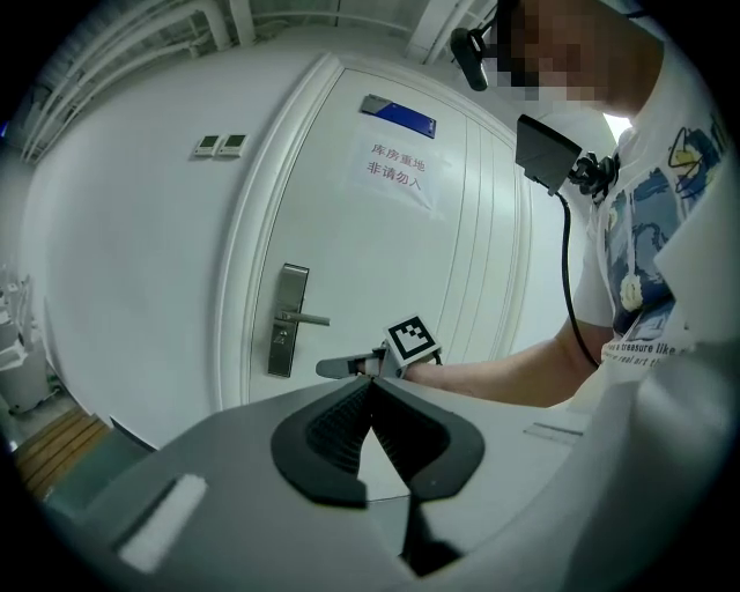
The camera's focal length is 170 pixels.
For this image, is the point at (315, 362) less than 19 cm away from the camera?

no

For this image, is the point at (278, 304) less than 60 cm away from the camera?

yes

For this image, is the point at (437, 385) less than 9.1 cm away from the camera?

no

For this image, is the point at (333, 256) less than 30 cm away from the camera?

no

For this image, is the point at (237, 346) less than 80 cm away from the camera?

yes

For this image, is the point at (494, 164) less than 100 cm away from the camera?

yes

The point at (305, 289) — depth (centimeters)?

45.9

